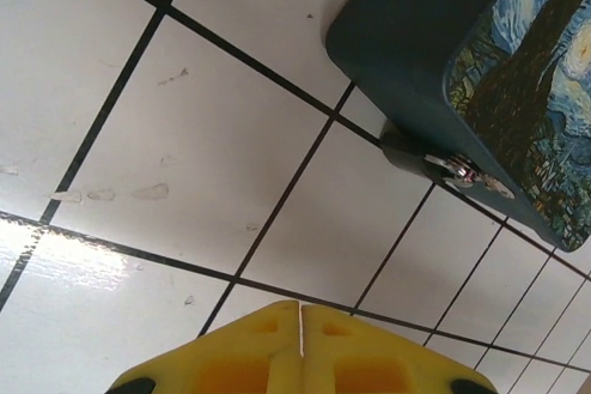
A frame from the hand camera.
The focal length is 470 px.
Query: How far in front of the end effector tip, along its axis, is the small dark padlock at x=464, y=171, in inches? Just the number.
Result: 5.2
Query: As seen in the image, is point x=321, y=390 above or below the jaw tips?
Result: below
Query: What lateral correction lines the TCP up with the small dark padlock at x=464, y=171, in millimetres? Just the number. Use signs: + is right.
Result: 82
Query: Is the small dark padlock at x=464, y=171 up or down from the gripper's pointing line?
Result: down
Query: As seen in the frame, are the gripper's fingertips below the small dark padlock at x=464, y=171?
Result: yes
